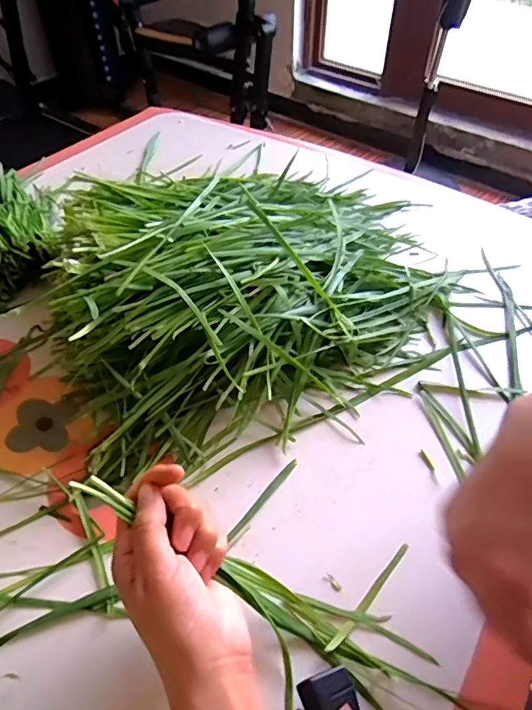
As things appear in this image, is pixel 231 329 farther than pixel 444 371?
No

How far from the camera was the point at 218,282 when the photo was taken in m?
0.401

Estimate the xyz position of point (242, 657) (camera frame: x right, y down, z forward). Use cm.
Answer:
(-1.3, 16.0, 25.3)

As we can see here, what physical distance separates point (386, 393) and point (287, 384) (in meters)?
0.091

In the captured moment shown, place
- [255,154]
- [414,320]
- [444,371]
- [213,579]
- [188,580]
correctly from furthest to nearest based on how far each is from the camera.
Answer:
[255,154], [414,320], [444,371], [213,579], [188,580]

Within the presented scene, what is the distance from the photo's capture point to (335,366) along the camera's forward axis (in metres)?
0.446

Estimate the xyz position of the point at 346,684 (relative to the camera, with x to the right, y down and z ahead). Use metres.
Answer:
(0.044, 0.179, 0.260)

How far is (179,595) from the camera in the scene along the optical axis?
24.2 centimetres

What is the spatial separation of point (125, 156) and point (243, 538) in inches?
25.36

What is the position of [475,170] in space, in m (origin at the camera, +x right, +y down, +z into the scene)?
(1.054, -0.929, 2.408)

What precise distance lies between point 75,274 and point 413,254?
15.04 inches

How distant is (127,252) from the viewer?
15.62 inches

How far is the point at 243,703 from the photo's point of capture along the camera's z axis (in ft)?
0.780

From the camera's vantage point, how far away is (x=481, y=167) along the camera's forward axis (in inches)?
94.01

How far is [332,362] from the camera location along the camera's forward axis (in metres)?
0.445

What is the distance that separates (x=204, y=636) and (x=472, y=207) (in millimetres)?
618

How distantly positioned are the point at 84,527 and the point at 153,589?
0.125 m

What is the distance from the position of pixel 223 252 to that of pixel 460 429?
0.254 meters

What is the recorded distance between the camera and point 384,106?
99.20 inches

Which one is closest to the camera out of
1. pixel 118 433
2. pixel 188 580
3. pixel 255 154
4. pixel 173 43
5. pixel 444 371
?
pixel 188 580

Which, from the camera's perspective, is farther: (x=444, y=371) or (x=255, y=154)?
(x=255, y=154)

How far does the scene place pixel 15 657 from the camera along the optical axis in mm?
293

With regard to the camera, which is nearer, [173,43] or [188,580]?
[188,580]
